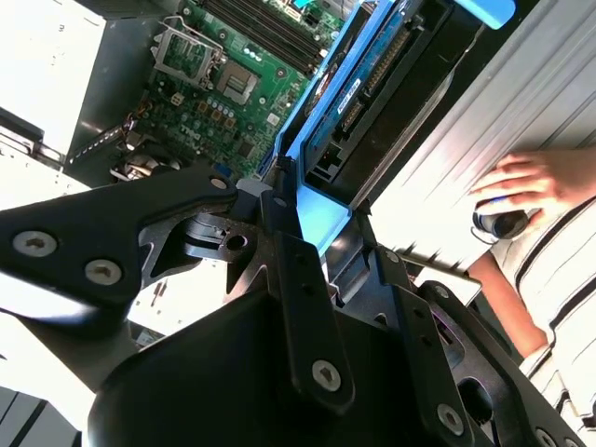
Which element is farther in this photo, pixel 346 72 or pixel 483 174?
pixel 483 174

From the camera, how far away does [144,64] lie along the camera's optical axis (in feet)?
1.33

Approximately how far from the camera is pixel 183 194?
9.7 centimetres

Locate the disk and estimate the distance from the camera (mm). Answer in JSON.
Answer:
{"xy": [372, 94], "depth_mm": 141}

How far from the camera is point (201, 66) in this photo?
41.8 centimetres

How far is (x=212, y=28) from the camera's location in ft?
1.32

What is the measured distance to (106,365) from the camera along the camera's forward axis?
0.06 m

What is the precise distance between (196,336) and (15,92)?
1.152ft

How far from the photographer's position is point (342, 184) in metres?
0.15

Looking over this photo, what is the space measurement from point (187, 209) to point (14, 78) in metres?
0.31

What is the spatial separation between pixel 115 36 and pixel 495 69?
403 mm

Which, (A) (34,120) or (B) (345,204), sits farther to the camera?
(A) (34,120)

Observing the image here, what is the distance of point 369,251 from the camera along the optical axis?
131 mm

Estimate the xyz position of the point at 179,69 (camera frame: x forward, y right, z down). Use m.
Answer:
(0.420, -0.134, -0.174)

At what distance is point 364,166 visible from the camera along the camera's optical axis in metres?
0.15

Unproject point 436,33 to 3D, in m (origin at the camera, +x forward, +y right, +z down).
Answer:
(0.129, 0.049, -0.066)

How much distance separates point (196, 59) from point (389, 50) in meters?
0.34

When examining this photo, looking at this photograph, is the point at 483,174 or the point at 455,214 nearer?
the point at 483,174
